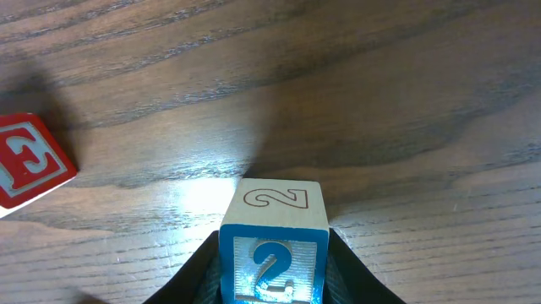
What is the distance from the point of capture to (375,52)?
0.084m

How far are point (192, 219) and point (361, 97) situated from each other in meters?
0.079

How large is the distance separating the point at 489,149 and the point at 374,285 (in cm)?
6.3

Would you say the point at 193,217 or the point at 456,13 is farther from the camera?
the point at 193,217

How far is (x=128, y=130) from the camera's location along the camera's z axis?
102 mm

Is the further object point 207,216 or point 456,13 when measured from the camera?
point 207,216

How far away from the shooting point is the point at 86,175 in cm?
11.1

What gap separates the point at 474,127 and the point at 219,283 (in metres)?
0.093

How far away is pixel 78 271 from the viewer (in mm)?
128

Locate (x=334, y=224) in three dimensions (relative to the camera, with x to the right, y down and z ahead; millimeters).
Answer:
(25, 28, 103)

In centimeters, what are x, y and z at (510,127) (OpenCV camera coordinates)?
(7.6, -0.7, 8.5)

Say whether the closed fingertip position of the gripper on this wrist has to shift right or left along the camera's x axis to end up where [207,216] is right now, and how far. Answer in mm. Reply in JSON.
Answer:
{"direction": "left", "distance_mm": 24}

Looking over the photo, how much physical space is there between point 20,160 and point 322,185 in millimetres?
107

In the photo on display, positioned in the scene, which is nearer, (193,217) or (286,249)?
(286,249)

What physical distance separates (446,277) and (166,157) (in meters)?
0.116

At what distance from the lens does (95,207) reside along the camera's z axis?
0.115 m

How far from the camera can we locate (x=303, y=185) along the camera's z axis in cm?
9.6

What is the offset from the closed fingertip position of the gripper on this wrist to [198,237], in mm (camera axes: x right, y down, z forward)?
(-29, 1, 18)

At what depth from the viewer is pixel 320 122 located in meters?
0.092

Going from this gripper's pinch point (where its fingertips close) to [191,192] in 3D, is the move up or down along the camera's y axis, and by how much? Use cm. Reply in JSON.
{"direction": "up", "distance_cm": 1.9}

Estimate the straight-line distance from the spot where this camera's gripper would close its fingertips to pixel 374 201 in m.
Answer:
0.042

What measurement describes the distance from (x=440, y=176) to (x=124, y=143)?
11.4 centimetres

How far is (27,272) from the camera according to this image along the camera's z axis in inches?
5.20

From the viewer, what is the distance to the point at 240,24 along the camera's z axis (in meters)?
0.086

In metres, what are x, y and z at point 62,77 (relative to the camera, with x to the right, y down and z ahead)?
(-0.075, -0.027, 0.099)
